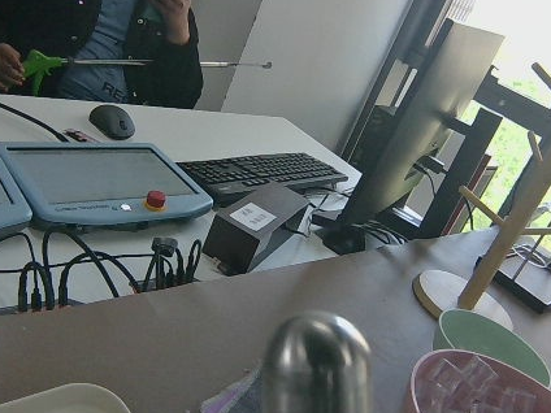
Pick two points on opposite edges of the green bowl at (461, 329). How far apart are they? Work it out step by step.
Real span ≈ 12.7 cm
Opposite edges: (438, 324), (542, 360)
Apparent span = √((542 − 438)² + (360 − 324)²) = 110 px
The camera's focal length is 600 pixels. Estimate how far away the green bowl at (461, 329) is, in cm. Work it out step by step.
Distance = focal length × real span / apparent span = 600 × 12.7 / 110 = 69.3 cm
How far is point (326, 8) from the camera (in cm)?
247.5
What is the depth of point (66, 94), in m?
1.54
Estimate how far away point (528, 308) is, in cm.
94.8
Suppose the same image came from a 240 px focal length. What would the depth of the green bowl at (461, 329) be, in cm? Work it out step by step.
Distance = focal length × real span / apparent span = 240 × 12.7 / 110 = 27.7 cm
